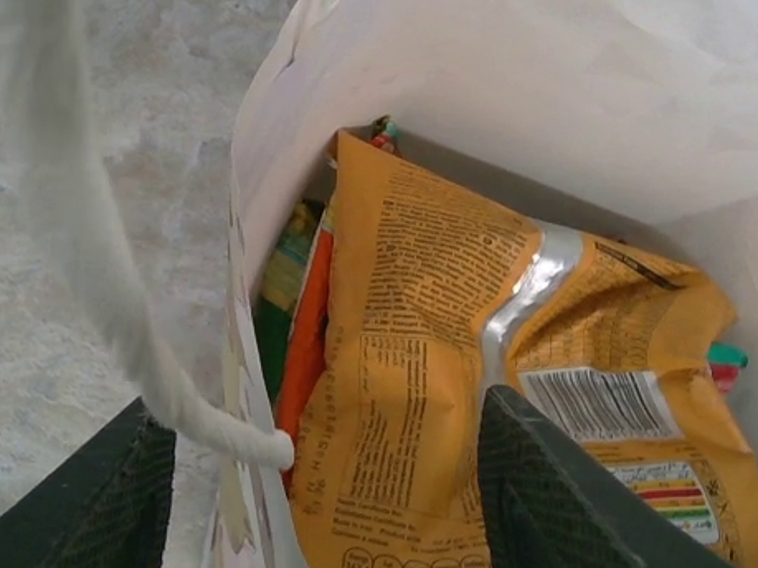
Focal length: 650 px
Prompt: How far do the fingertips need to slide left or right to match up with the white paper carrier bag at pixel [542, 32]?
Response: 58 mm to the right or so.

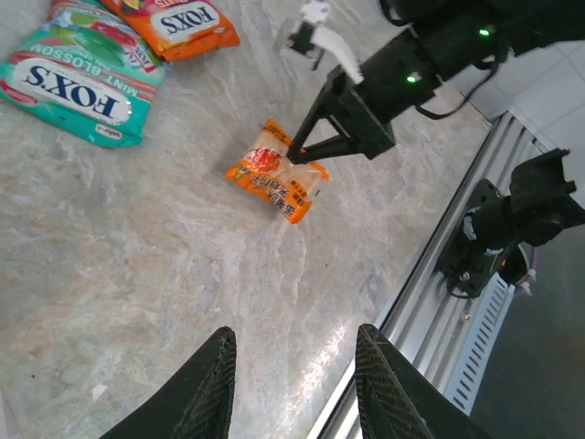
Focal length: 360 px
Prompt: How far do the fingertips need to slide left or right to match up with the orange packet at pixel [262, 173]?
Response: 31 mm to the left or so.

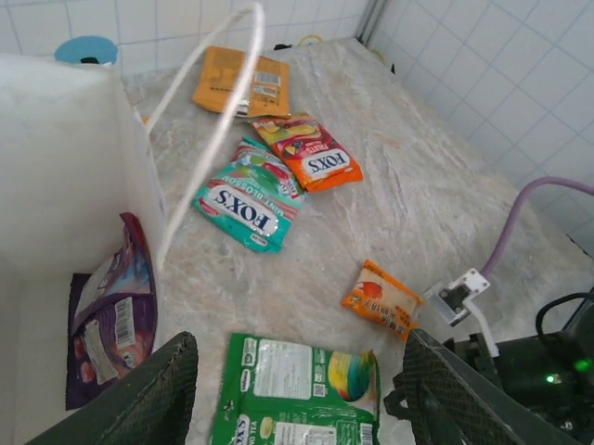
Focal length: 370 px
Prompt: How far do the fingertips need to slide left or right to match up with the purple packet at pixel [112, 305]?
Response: 147 mm to the left or so.

